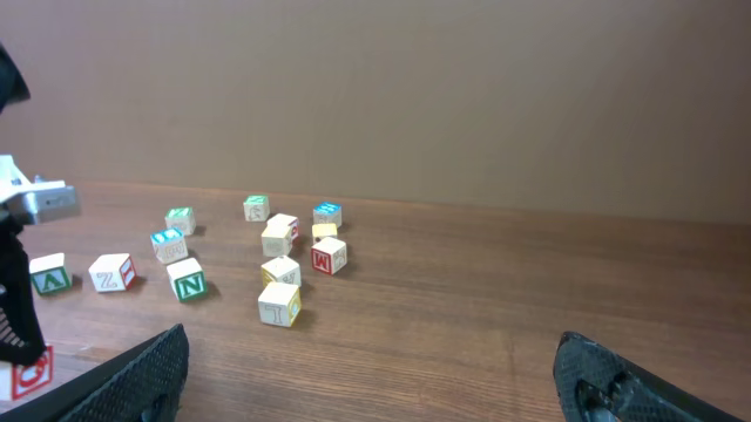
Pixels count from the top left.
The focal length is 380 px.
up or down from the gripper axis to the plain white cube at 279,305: down
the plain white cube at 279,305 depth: 35.7 centimeters
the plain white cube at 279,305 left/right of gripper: left
